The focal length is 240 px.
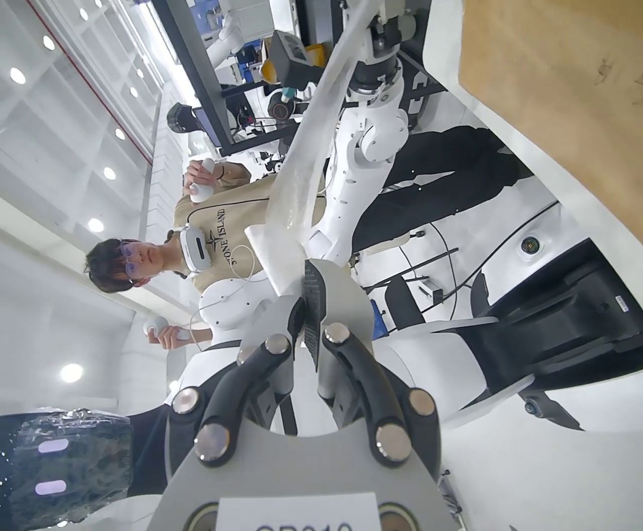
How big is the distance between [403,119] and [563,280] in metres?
0.562

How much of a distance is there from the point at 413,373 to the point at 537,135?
42.9cm

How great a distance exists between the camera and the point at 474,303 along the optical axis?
875 millimetres

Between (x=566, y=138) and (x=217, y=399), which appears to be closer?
(x=217, y=399)

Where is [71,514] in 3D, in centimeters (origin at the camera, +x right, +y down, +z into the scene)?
(-30.6, 31.1, 26.4)

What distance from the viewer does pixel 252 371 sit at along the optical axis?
2.93 inches

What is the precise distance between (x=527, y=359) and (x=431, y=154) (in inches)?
26.23

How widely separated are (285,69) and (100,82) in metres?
5.304

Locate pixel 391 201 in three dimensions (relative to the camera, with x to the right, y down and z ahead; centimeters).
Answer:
(24.5, -20.2, 76.1)

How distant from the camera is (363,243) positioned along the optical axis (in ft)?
2.523

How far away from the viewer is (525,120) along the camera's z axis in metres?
0.169

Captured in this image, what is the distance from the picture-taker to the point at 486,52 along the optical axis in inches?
6.95

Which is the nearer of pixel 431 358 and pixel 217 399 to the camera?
pixel 217 399

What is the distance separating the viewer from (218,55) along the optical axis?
112.6 centimetres

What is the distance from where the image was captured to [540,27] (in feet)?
0.424

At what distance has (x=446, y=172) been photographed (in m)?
0.852
